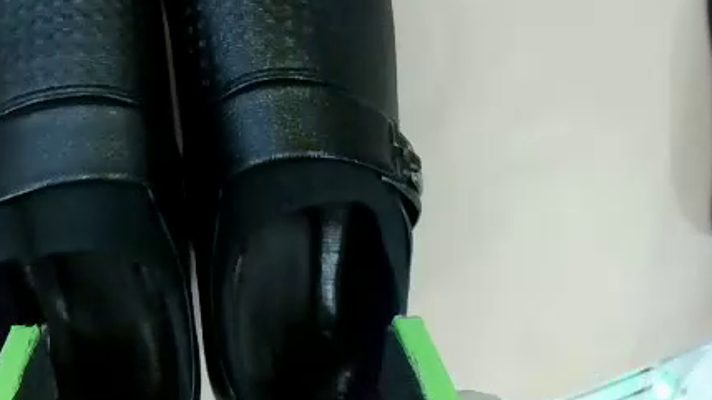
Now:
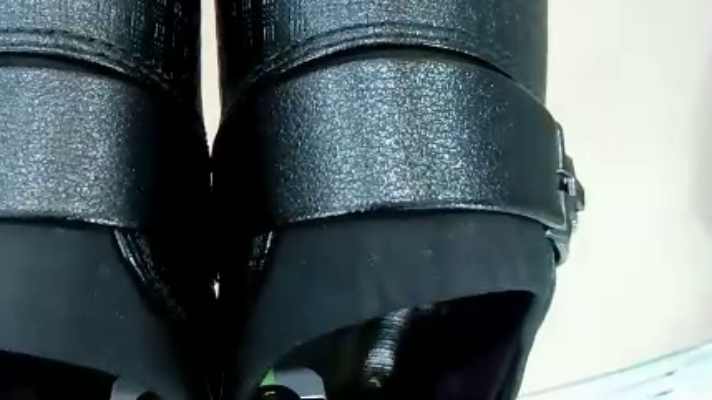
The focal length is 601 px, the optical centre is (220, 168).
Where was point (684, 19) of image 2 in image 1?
out of view
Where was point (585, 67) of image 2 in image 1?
[523, 20]
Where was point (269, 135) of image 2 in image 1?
moved
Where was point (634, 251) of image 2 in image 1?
[598, 254]
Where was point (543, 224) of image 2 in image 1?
on the gripper
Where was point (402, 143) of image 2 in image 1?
moved
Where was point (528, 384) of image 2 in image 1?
out of view
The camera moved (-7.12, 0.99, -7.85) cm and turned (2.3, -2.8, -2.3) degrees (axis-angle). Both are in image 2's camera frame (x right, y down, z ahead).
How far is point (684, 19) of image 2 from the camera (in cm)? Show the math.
Same point in image 1: out of view, so can't triangulate
Estimated depth ≈ 32.4 cm
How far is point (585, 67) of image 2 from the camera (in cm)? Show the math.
Same point in image 1: (523, 20)
Lens distortion: too large to triangulate
Estimated depth ≈ 32.6 cm
